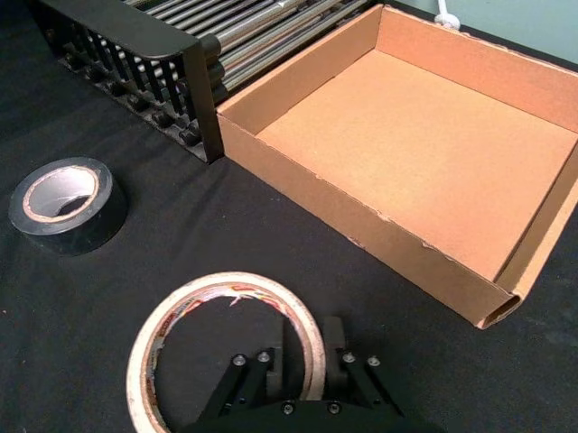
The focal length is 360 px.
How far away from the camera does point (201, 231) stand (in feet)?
0.72

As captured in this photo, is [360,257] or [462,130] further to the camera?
[462,130]

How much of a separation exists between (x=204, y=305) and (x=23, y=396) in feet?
0.30

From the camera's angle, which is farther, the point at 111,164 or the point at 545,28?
the point at 545,28

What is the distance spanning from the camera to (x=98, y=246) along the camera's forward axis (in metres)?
0.21

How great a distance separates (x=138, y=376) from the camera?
16.3cm

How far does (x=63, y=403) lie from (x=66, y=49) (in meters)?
0.29

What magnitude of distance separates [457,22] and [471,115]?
0.14m

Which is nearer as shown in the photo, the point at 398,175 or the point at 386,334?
the point at 386,334

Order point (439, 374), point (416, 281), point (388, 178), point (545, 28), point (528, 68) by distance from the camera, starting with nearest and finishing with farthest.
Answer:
1. point (439, 374)
2. point (416, 281)
3. point (388, 178)
4. point (528, 68)
5. point (545, 28)

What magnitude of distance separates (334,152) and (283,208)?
0.207ft

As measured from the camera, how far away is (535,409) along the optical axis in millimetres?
162

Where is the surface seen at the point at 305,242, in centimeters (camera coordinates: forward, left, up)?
(21.5, -0.9, -1.2)

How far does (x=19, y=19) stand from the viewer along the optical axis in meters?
0.38

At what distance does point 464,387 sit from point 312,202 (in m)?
0.12

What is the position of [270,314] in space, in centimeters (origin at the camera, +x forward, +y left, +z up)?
(18.9, 1.1, -4.9)

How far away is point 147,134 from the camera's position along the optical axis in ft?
0.89

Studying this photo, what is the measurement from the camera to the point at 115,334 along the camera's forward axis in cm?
18.3

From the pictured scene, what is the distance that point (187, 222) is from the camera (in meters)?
0.22

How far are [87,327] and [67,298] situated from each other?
0.077 ft

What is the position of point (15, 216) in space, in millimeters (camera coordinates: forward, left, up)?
(200, 156, 3)

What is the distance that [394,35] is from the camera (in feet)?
1.06

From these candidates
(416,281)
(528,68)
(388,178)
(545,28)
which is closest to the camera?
(416,281)
